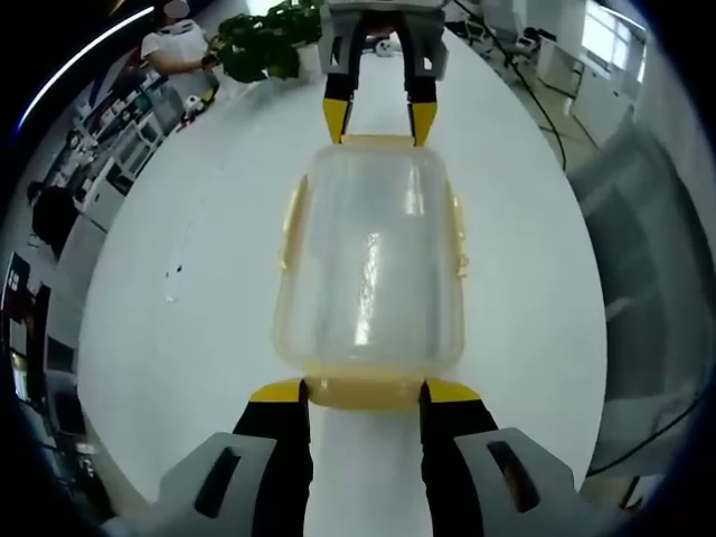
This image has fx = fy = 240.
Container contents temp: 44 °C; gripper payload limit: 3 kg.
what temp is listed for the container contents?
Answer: 44 °C
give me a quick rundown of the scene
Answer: Two grippers with yellow tips are holding a clear plastic container with cream-yellow edging over a white table. There's a leafy green plant and a person near the top left, and the background looks like an office or lab.
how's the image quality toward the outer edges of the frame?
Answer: It's a fisheye view with strong distortion, and the edges are dark and blurry.
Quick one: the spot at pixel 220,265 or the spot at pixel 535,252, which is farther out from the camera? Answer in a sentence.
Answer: Between the spot at pixel 535,252 and the spot at pixel 220,265, the greater distance from the camera belongs to the spot at pixel 220,265.
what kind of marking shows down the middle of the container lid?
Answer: A bright streak of reflected light
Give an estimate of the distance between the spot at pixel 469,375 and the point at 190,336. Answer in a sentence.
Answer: The distance separating the spot at pixel 469,375 and the point at 190,336 is roughly 12.7 in.
